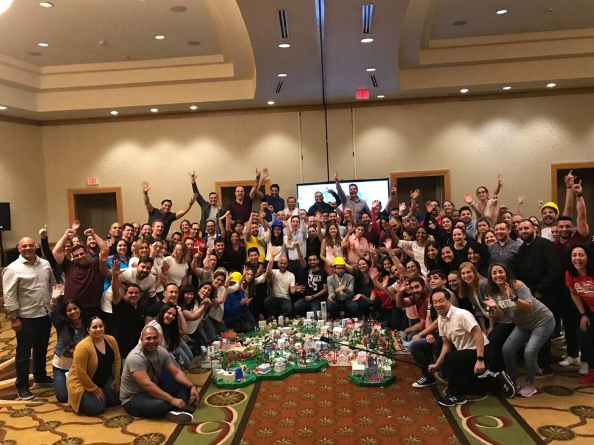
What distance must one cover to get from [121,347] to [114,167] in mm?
7170

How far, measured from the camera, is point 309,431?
3770 millimetres

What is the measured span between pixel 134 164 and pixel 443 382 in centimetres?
882

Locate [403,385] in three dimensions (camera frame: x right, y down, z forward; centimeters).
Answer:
(102, 156, 463)

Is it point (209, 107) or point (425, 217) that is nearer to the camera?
point (425, 217)

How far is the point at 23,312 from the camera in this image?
467 centimetres

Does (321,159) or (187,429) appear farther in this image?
(321,159)

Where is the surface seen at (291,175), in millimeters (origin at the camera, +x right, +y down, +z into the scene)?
(-121, -1071, 10949)

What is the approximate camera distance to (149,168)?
36.6ft

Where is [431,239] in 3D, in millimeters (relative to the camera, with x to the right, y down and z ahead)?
(1585, 196, 5717)

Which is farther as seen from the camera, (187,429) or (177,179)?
(177,179)

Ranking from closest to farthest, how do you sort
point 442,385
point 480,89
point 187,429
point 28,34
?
point 187,429 < point 442,385 < point 28,34 < point 480,89

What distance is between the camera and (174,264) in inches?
239

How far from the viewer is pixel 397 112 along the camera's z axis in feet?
35.2

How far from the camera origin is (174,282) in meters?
6.05

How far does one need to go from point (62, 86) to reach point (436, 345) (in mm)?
9004

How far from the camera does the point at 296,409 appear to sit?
419 centimetres

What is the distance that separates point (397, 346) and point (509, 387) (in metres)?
1.66

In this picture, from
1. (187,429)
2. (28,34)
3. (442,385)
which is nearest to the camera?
(187,429)

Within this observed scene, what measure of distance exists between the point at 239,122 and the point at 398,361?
7267 mm

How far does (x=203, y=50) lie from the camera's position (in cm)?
907

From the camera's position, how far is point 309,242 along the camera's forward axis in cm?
766

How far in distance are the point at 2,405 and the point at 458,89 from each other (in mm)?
9178
